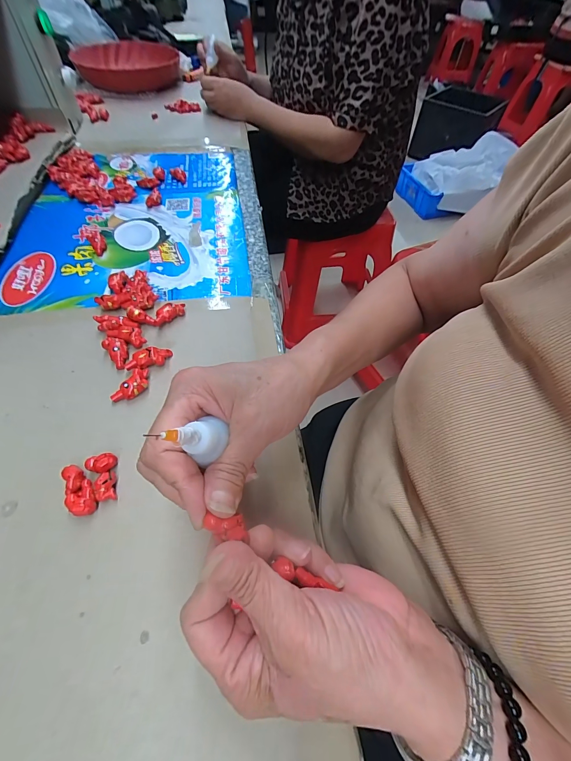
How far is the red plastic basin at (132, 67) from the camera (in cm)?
79.3
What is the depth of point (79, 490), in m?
0.228
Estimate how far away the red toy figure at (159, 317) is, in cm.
33.6
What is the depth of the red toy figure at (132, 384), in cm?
28.7
